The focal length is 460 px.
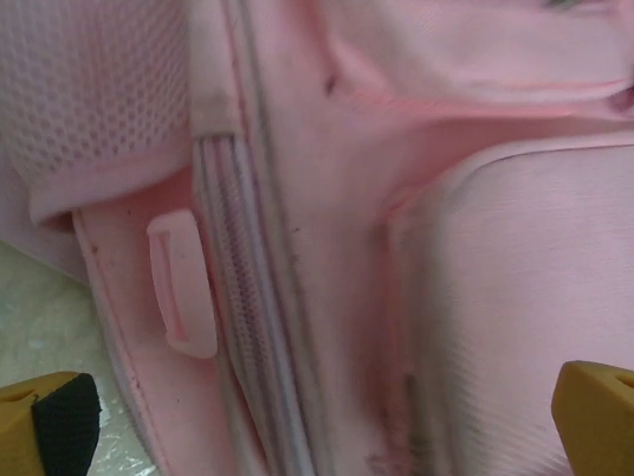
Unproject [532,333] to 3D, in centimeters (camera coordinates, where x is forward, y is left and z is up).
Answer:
(12.3, -5.7, -2.5)

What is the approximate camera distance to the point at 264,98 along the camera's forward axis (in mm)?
105

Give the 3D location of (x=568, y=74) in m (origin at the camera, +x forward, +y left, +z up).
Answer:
(0.135, -0.075, 0.049)

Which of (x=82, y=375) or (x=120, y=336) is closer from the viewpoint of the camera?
(x=82, y=375)

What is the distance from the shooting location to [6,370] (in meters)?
0.139

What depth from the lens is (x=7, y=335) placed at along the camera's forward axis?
0.458 feet

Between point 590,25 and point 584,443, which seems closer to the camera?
point 584,443

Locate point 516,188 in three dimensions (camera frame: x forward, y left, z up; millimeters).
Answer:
(126, -55, 14)

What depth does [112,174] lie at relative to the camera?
0.122 metres

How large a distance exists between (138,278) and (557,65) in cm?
14.0

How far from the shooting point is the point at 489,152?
4.96 inches

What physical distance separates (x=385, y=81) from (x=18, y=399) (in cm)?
10.2

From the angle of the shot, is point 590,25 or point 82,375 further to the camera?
point 590,25

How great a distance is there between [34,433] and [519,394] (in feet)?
0.352

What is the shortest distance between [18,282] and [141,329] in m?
0.041

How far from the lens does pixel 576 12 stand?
139mm

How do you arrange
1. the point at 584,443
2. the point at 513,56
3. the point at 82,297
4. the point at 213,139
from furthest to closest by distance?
1. the point at 82,297
2. the point at 513,56
3. the point at 213,139
4. the point at 584,443

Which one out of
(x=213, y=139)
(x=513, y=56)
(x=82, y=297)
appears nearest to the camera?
(x=213, y=139)

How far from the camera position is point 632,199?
0.147 meters

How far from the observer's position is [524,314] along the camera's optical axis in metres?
0.123

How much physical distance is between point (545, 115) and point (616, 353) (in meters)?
0.075

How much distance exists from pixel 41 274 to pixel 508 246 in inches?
5.49

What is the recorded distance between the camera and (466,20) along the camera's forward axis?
4.62 inches
